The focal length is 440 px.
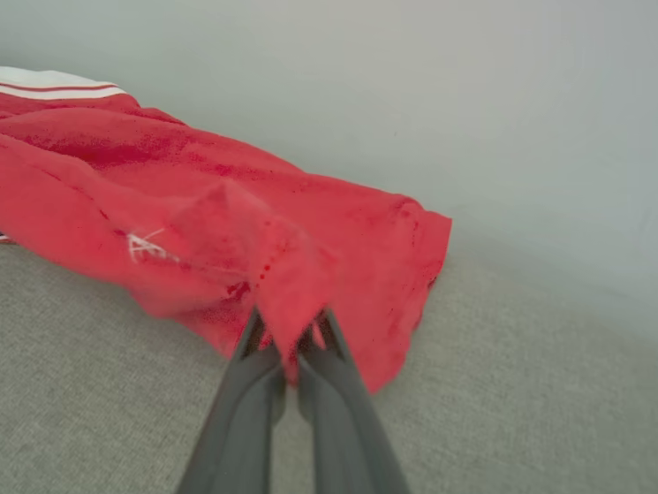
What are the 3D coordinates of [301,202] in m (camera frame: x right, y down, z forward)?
(-0.020, -0.031, 0.304)

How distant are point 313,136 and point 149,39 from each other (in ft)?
0.709

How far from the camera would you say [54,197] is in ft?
0.535

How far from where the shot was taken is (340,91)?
42.9 cm

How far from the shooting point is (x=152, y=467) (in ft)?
0.554

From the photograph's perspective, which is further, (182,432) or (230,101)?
(230,101)

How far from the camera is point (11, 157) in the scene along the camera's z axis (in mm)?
172

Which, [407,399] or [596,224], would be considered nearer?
[407,399]

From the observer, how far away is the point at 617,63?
0.334 metres

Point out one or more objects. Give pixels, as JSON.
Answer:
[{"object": "red cloth", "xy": [94, 175]}]

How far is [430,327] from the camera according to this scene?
0.253 metres

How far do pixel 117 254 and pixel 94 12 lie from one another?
466mm

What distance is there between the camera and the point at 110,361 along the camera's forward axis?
0.195 metres

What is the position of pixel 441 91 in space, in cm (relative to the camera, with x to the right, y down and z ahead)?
(9.7, -13.6, 39.5)

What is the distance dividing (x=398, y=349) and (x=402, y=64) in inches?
10.64

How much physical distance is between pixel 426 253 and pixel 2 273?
251 mm

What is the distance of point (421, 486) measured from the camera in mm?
190

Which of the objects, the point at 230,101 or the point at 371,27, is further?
the point at 230,101
